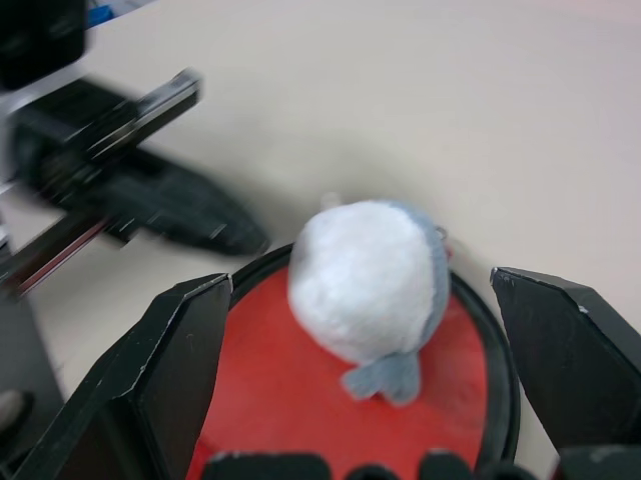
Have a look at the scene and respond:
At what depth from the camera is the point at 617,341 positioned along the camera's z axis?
6.3 cm

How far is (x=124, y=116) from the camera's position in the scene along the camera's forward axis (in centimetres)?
15.1

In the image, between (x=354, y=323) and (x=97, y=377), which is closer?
(x=97, y=377)

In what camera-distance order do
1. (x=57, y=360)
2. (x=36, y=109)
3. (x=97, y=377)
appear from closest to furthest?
1. (x=97, y=377)
2. (x=36, y=109)
3. (x=57, y=360)

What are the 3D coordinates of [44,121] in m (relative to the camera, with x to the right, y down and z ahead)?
(-0.094, -0.042, 0.135)

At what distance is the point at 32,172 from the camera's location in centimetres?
14.5

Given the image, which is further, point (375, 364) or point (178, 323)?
point (375, 364)

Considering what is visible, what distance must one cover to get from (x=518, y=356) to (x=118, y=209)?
5.38 inches

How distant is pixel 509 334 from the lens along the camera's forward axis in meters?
0.094

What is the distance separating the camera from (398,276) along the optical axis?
6.13 inches

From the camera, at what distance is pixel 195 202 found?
0.484 ft

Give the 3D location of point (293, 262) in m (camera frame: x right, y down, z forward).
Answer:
(-0.010, 0.010, 0.178)

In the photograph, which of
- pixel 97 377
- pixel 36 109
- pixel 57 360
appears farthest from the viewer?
pixel 57 360

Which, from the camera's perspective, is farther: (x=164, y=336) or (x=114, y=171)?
(x=114, y=171)

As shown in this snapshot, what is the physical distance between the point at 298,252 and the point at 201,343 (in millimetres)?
98

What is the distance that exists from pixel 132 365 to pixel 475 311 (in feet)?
0.602

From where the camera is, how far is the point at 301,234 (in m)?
0.180

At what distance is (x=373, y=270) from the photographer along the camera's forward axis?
15.7 cm

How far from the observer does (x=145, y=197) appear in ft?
0.470

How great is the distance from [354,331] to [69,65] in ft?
0.489

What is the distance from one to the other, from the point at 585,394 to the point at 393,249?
95mm

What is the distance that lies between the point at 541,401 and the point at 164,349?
0.075 metres

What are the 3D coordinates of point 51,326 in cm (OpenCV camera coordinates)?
(-16.7, 5.4, 24.6)
